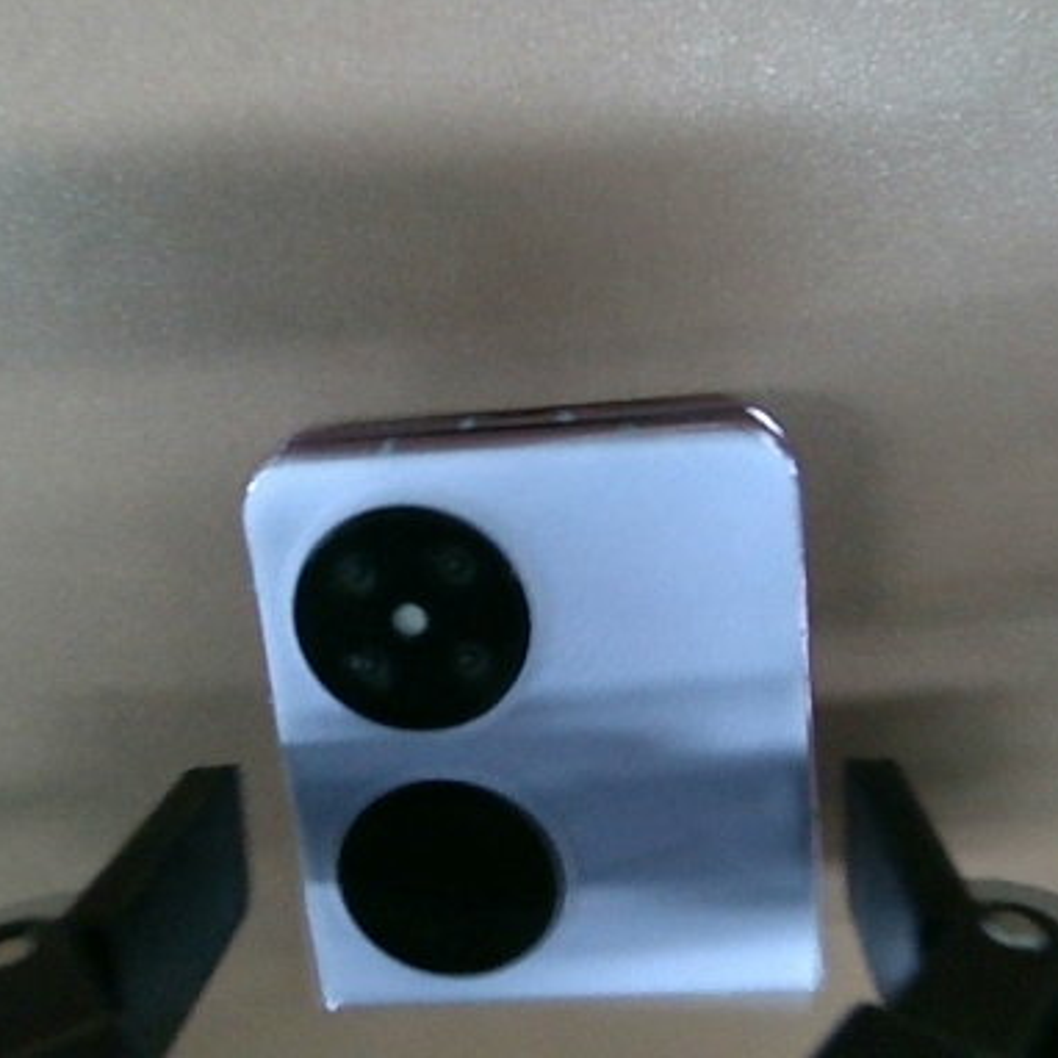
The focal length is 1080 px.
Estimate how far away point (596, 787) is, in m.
0.14
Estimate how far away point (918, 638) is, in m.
0.16
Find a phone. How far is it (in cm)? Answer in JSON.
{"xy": [533, 616], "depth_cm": 14.0}
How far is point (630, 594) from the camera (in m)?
0.14
